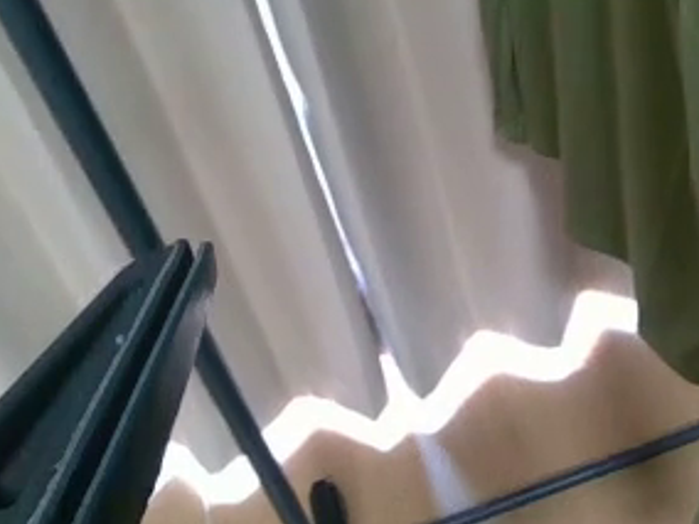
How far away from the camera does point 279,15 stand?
2.209 feet

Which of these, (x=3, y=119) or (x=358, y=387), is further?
(x=358, y=387)

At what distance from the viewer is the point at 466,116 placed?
76.4 cm

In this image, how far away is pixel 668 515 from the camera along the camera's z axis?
82.6 centimetres

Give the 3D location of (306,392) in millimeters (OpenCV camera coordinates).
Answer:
(-47, 153, 948)

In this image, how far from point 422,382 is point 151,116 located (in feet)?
1.477

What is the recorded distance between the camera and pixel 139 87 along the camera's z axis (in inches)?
27.41

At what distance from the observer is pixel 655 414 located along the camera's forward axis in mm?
912

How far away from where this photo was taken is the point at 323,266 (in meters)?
0.835

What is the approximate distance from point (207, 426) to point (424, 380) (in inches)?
10.27

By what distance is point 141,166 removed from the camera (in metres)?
0.748

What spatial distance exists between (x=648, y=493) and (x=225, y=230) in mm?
535

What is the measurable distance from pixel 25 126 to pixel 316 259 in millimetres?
285

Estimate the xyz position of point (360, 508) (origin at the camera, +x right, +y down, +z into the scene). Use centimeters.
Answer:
(1.5, 28.9, 93.5)

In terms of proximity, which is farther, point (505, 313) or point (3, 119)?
point (505, 313)

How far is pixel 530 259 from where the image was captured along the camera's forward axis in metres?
0.887

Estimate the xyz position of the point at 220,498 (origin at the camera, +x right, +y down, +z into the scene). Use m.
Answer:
(-0.155, 0.290, 0.996)

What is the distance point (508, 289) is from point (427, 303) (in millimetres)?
97

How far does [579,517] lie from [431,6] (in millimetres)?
556

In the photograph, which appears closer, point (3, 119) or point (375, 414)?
point (3, 119)

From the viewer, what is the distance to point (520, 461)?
919 mm
